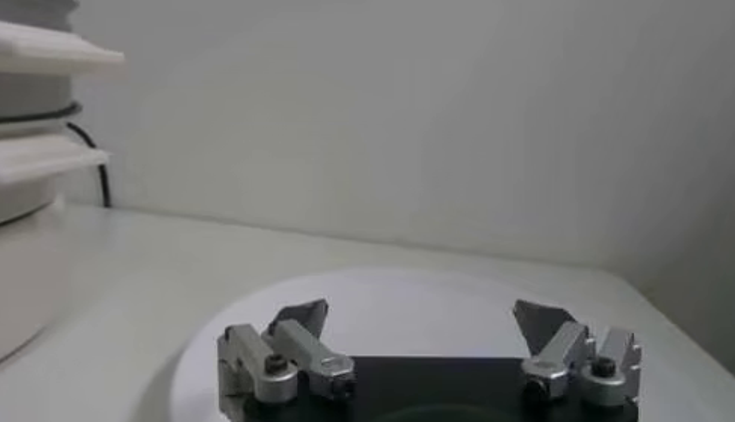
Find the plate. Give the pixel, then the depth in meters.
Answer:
(409, 291), 0.422 meters

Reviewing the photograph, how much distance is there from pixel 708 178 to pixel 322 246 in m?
0.452

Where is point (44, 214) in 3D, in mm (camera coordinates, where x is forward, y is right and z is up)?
(321, -199, -2)

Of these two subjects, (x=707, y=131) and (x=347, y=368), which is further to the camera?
(x=707, y=131)

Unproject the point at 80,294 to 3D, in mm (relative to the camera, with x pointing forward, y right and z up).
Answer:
(399, -220, -64)

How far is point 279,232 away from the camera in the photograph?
585 mm

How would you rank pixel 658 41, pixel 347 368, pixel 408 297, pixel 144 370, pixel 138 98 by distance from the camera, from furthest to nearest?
pixel 138 98 → pixel 658 41 → pixel 408 297 → pixel 144 370 → pixel 347 368

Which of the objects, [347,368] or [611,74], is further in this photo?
[611,74]

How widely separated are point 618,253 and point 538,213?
11.3 centimetres

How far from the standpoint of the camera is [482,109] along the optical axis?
549mm

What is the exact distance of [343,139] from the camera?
0.571 meters

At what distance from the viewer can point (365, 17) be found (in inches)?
21.01

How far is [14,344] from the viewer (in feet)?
1.008

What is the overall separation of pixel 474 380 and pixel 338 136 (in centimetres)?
44.4

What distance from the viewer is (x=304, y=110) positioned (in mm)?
565

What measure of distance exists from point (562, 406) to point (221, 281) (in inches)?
14.14

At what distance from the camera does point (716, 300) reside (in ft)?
1.946

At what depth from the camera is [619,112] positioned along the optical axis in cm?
53.9
